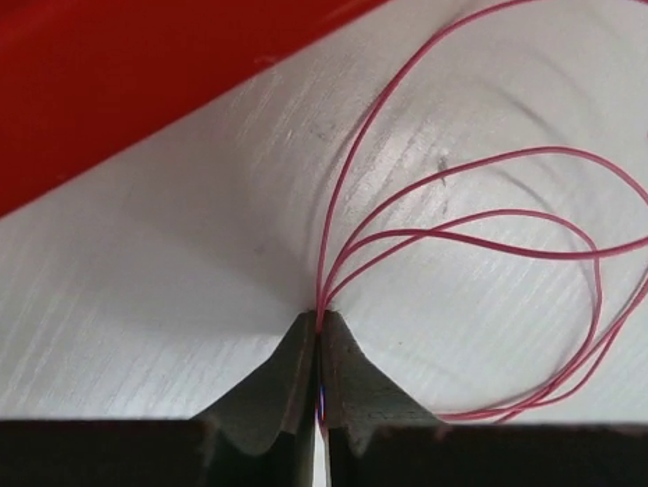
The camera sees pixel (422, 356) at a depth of 16 centimeters.
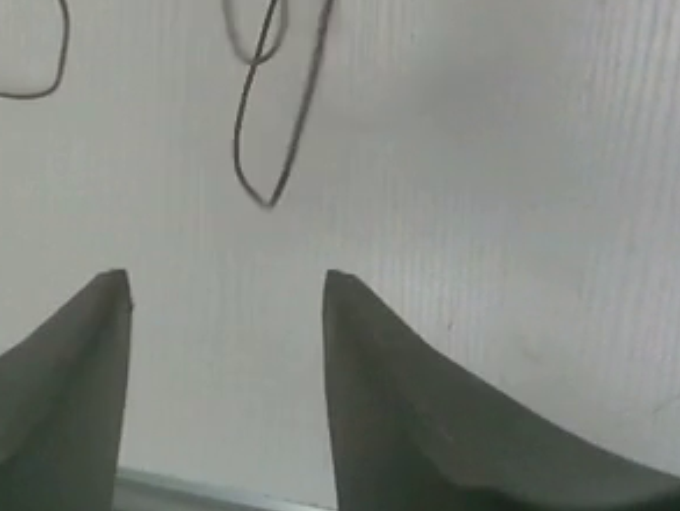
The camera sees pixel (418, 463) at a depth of 8 centimeters.
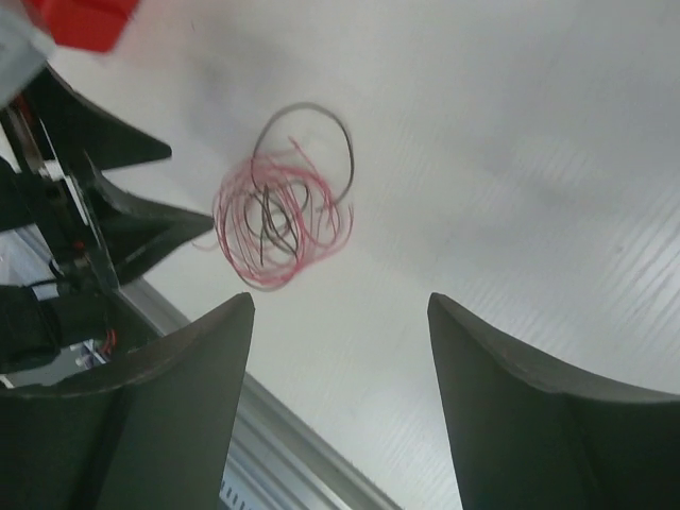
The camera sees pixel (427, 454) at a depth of 32 centimeters.
